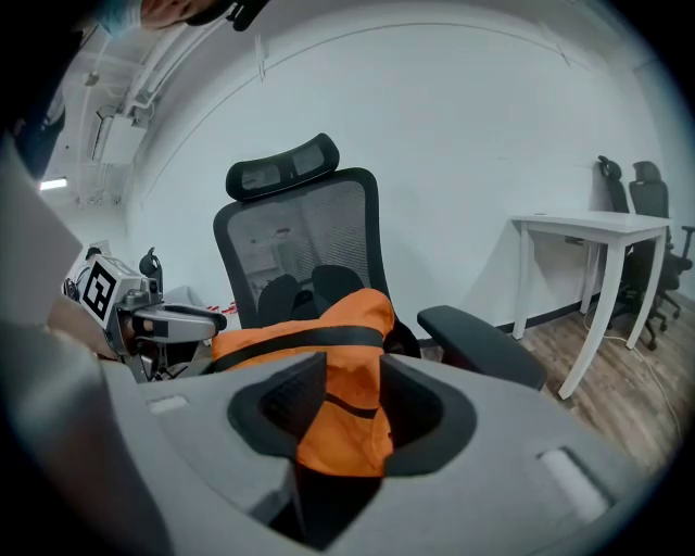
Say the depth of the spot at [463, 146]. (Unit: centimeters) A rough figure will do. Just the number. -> 60
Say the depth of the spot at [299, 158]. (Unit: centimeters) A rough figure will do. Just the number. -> 46
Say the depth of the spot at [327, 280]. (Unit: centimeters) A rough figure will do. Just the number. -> 45
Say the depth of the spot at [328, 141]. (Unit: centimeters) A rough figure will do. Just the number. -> 40
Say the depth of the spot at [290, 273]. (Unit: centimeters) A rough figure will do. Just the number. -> 46
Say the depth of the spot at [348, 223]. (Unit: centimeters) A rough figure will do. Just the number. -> 47
